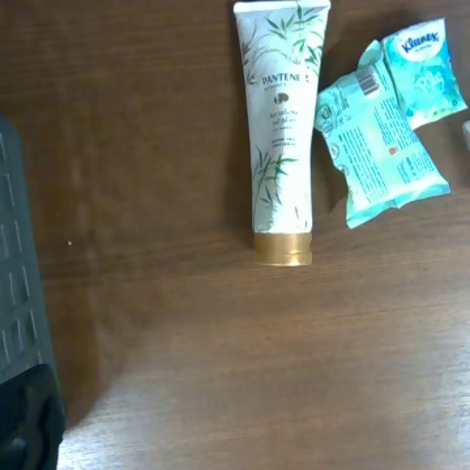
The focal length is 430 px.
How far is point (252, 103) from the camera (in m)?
0.336
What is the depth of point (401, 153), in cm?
32.6
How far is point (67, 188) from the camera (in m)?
0.370
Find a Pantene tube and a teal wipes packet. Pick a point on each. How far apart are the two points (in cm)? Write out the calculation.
Pantene tube: pixel (280, 25), depth ≈ 32.9 cm
Teal wipes packet: pixel (381, 161), depth ≈ 32.8 cm
Difference across the image ≈ 13.2 cm
Depth difference = 32.9 - 32.8 = 0.1 cm
Total distance = √(difference across the image² + depth difference²) = √(13.2² + 0.1²) = 13.2 cm
